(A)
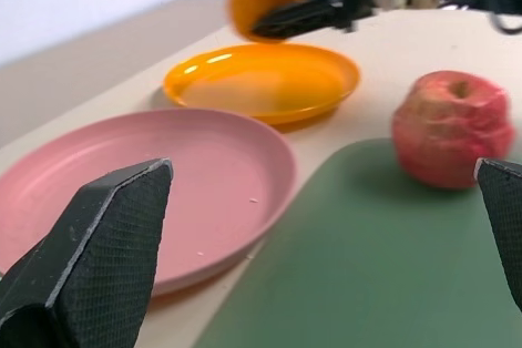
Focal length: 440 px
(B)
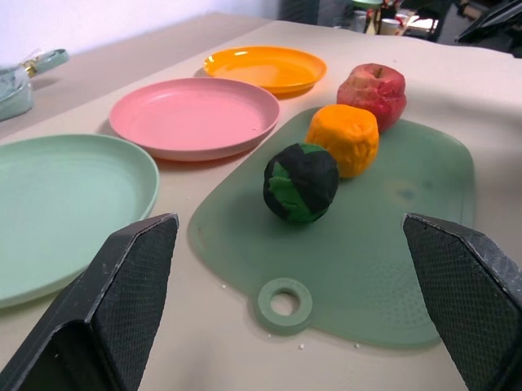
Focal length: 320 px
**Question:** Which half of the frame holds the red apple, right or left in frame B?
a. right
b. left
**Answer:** a. right

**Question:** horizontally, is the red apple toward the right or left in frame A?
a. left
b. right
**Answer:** b. right

